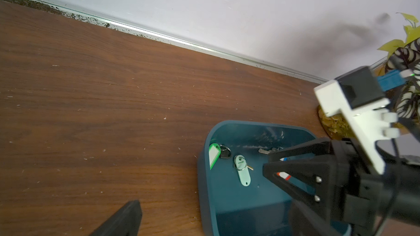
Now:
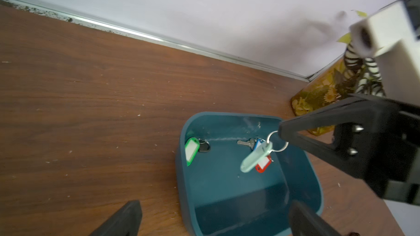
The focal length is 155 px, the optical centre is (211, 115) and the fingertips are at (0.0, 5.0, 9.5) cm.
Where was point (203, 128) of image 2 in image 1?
[226, 135]
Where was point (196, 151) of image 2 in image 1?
[217, 157]
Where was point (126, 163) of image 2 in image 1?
[152, 164]
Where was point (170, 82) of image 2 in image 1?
[195, 86]
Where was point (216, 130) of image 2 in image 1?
[239, 137]
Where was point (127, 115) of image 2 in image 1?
[155, 117]
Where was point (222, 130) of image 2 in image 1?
[244, 138]
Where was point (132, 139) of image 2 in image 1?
[158, 142]
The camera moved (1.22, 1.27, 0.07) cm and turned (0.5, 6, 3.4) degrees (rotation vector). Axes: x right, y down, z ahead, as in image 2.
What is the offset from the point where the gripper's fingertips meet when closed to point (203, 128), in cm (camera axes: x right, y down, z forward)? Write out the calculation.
In image 1: (226, 135)
Lens distortion: small
Without the rotation = (226, 135) rotated by (-0.5, -6, -3.4) degrees = (211, 136)
Disparity in x = 211 - 203 = 8 px, too small to triangulate
Depth: about 25.5 cm
Right of the camera = (x - centre x) * depth / focal length = (203 - 211) * 25.5 / 155 = -1.3 cm
Down from the camera = (y - centre y) * depth / focal length = (128 - 115) * 25.5 / 155 = 2.1 cm
From the fingertips = (right, down, depth) - fingertips = (-1.3, 2.1, 25.5) - (0.0, 5.0, 9.5) = (-1.3, -2.9, 16.0) cm
Between the fingers? no
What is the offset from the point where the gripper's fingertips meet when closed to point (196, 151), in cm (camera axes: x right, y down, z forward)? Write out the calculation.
In image 1: (217, 157)
Lens distortion: small
Without the rotation = (217, 157) rotated by (-0.5, -6, -3.4) degrees = (203, 159)
Disparity in y = 159 - 151 = 8 px, too small to triangulate
Depth: about 25.6 cm
Right of the camera: about -2.4 cm
Down from the camera: about 5.6 cm
From the fingertips = (right, down, depth) - fingertips = (-2.4, 5.6, 25.6) - (0.0, 5.0, 9.5) = (-2.4, 0.6, 16.1) cm
Between the fingers? no
